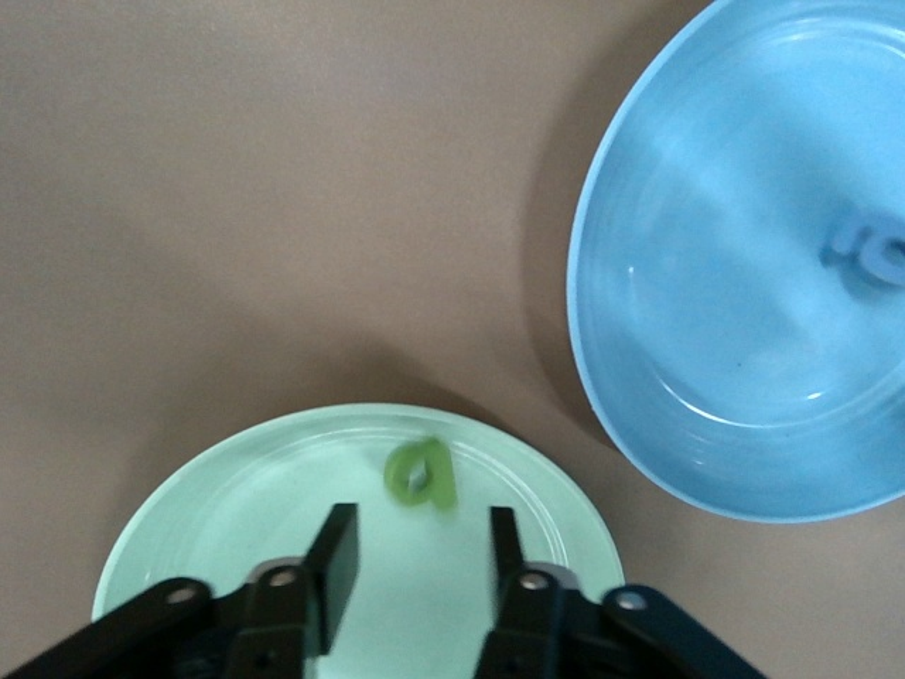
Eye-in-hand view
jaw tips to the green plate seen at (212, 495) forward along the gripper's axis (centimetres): 3.7
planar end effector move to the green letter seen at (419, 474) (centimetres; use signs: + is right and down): [-0.4, -0.8]
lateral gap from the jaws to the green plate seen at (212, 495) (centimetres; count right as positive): -7.9
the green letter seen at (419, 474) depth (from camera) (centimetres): 21.2
